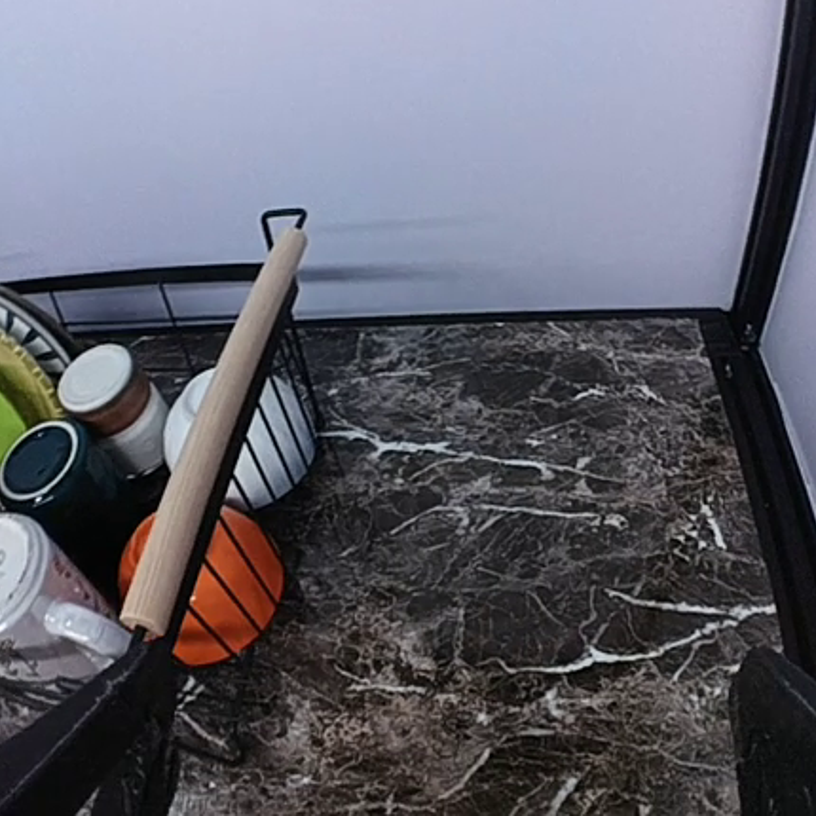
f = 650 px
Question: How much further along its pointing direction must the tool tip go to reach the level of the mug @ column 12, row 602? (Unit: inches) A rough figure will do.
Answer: 5 inches ahead.

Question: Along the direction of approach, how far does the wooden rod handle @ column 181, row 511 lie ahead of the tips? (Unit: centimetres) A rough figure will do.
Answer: 13 centimetres from the fingertips.

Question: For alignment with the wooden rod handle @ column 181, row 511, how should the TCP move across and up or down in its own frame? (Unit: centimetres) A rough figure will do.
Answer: Go 11 centimetres to the left and 7 centimetres down.

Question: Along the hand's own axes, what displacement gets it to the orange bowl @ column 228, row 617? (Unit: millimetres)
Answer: In the tool frame, the offset from the fingertips to the orange bowl @ column 228, row 617 is 135 millimetres to the left, 203 millimetres down and 190 millimetres forward.

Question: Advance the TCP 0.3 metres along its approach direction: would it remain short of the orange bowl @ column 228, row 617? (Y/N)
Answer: N.

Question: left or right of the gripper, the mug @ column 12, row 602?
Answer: It's left for the mug @ column 12, row 602.

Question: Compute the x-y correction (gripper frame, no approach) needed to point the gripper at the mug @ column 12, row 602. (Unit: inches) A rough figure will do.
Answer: To center the mug @ column 12, row 602 on the tool axis, the gripper moves 9 inches to the left and 5 inches down.

